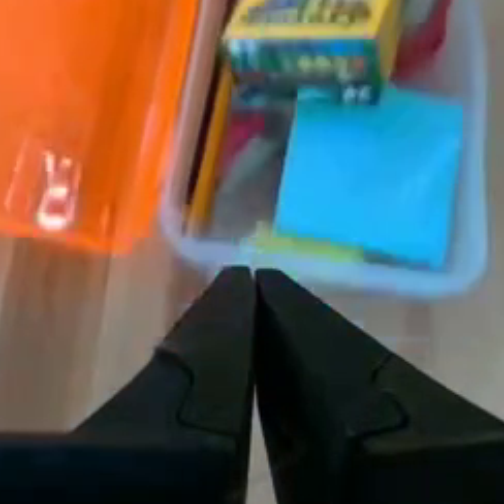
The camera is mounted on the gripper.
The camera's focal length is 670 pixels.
- For my lab report, what is the width of the light-blue square notepad, in centimetres? Tell me briefly.
- My estimate is 7.8 cm.
- What distance separates the light-blue square notepad from the camera, in centimetres? Tell me briefly.
- I'd estimate 29.7 cm.
